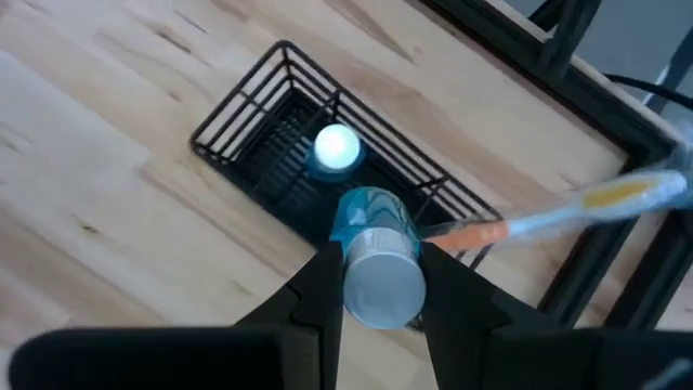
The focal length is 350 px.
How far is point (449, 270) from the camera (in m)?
0.082
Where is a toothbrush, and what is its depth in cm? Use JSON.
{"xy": [564, 208], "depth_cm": 14.5}
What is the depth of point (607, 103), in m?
0.279
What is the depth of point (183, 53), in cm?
27.4
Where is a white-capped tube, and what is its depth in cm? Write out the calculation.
Location: (336, 146)
Edges: (313, 142), (357, 166)
Span in the image = sqrt((357 - 313)^2 + (166 - 142)^2) = 50 px
True span ≈ 2.5 cm
Depth = focal length * true span / span in the image = 350 * 2.5 / 50 = 17.5 cm
